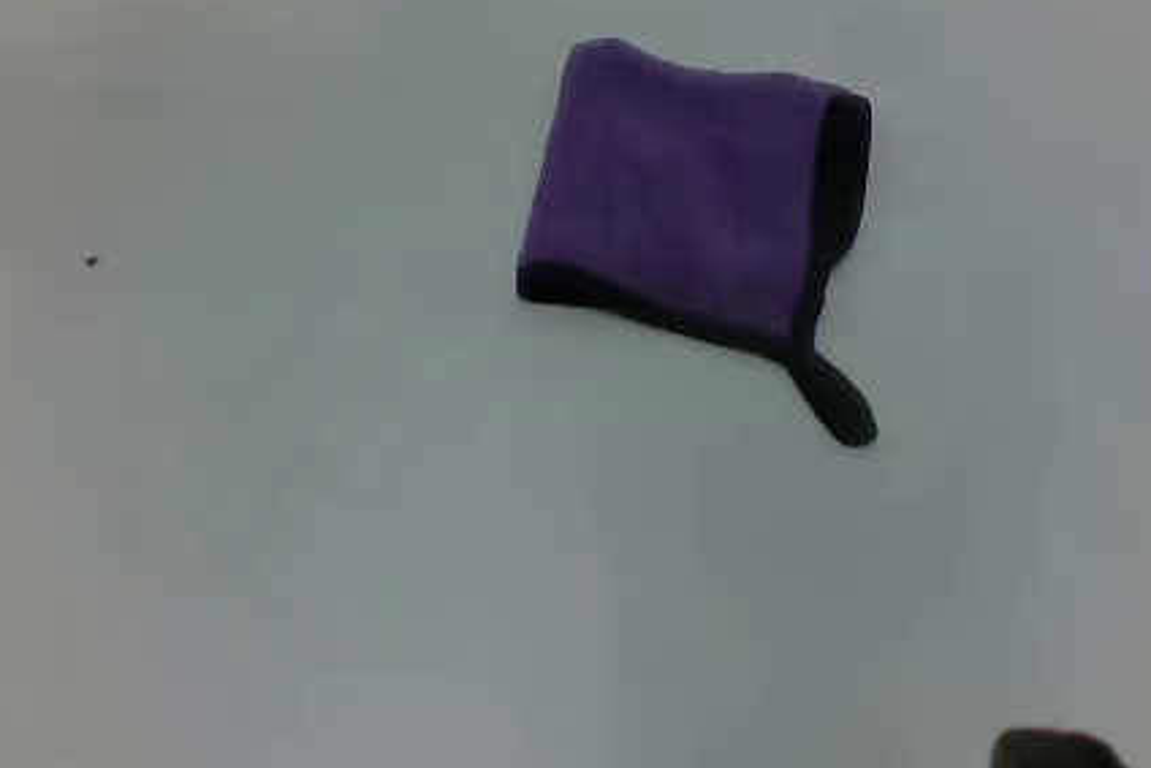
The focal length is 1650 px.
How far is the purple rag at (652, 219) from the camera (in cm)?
58.7
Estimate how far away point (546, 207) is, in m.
0.582
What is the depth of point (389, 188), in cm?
61.3
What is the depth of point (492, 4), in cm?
66.5
